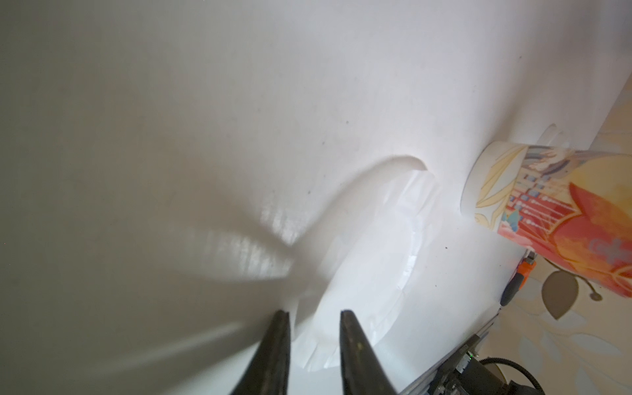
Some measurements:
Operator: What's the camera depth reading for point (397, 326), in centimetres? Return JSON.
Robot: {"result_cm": 18.0}
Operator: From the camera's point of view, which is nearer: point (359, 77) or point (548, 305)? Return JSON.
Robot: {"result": "point (359, 77)"}
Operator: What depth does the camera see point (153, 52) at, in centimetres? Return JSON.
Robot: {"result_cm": 4.4}
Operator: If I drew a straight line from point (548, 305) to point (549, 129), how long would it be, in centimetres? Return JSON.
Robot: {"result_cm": 56.1}
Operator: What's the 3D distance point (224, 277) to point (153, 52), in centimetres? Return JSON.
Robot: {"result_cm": 5.9}
